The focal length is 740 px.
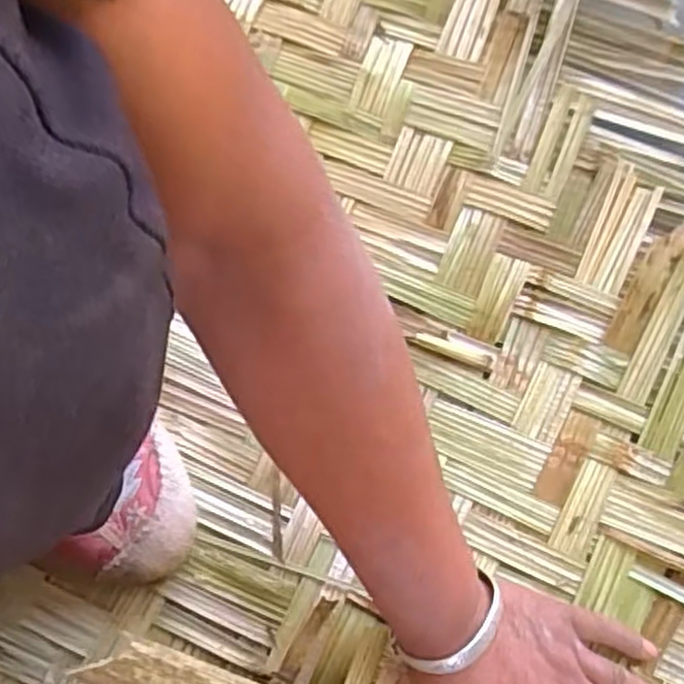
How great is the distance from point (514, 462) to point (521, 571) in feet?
0.217

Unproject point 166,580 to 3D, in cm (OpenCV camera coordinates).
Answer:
(-10.3, 14.4, 43.6)

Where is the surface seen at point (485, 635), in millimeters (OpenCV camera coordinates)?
(71, 145, 338)

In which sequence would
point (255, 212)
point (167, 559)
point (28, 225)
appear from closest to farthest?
point (28, 225)
point (255, 212)
point (167, 559)

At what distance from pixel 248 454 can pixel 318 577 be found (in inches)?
3.48

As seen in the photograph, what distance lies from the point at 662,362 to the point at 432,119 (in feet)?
0.701

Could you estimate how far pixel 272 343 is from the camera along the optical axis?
278 mm

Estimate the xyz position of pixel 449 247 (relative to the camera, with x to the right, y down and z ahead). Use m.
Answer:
(0.070, -0.054, 0.480)

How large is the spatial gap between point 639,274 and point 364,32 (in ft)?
0.801

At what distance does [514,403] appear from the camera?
0.443 m

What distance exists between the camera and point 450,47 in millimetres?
524

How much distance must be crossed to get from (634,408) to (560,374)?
4.9 cm

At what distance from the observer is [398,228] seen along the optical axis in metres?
0.490

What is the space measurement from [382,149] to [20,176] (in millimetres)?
419

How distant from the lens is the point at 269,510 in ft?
1.460

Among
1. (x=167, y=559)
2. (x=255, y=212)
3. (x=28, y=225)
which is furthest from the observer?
(x=167, y=559)

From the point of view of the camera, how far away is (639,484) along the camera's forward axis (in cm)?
41.2

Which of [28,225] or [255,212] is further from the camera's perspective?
[255,212]

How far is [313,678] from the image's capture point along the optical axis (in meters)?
0.398

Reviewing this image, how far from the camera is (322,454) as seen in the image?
0.299 metres

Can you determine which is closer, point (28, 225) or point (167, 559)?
point (28, 225)

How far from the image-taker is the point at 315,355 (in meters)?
0.276
